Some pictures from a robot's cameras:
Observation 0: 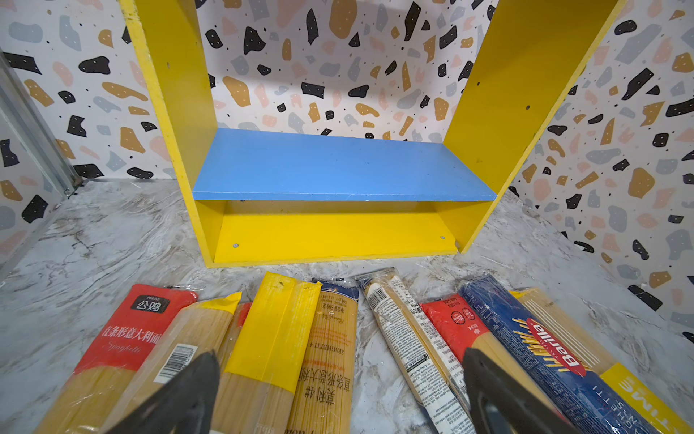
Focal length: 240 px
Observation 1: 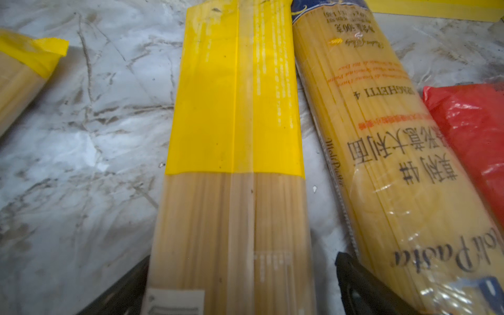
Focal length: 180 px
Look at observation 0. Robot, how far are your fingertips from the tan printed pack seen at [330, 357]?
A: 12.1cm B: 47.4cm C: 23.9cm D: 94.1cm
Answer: C: 23.9cm
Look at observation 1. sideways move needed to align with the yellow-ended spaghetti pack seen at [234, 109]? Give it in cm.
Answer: 0.7cm left
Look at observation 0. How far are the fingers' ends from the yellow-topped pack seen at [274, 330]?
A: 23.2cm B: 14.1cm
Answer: A: 23.2cm
